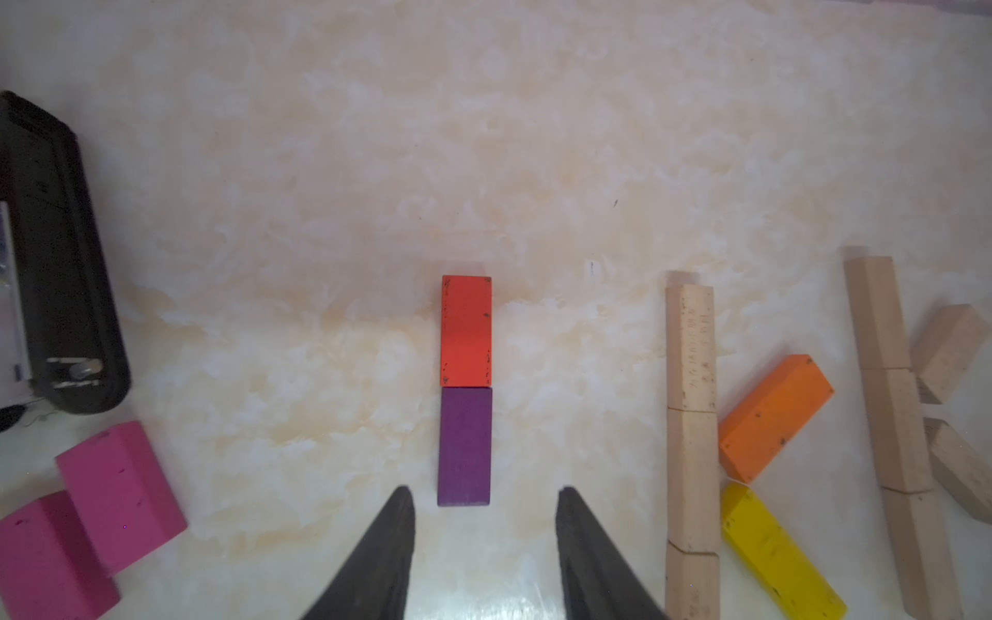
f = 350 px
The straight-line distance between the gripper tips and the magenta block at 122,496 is 194 mm.
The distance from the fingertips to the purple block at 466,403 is 102 mm.
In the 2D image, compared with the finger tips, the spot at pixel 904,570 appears lower.
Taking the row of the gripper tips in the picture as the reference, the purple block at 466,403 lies above it.
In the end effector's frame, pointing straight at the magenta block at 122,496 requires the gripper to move down.
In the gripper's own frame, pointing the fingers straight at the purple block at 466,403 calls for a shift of 10 mm left and 46 mm down.
